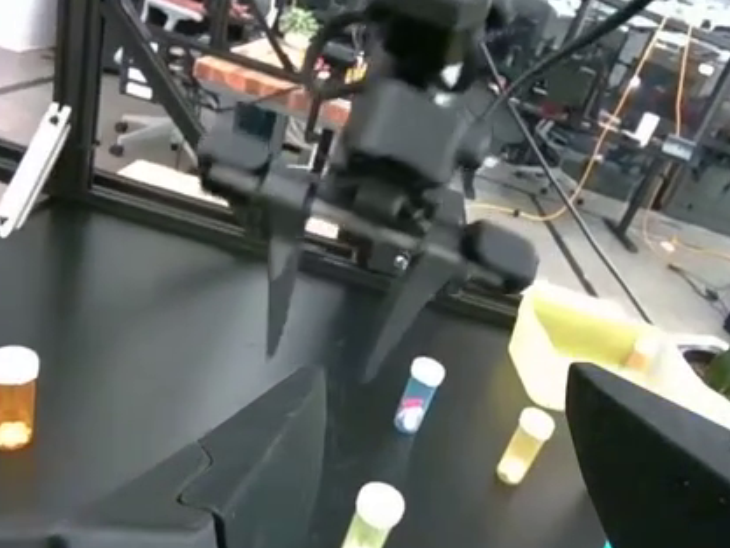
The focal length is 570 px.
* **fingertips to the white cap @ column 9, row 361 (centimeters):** 31.7
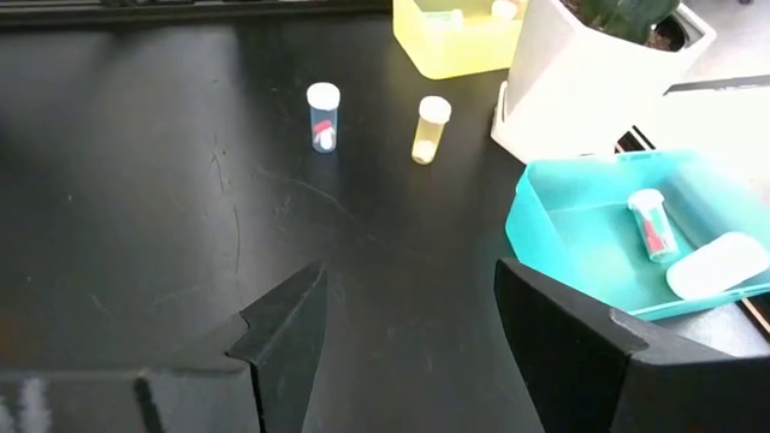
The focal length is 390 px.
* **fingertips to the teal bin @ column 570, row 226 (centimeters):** 28.3
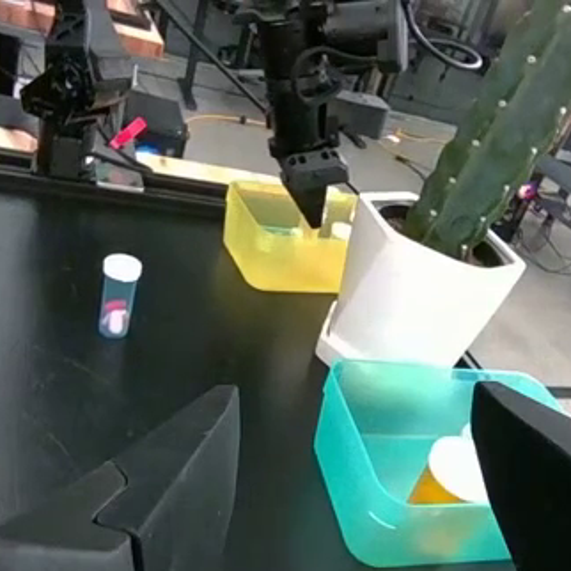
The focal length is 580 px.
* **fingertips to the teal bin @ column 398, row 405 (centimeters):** 32.7
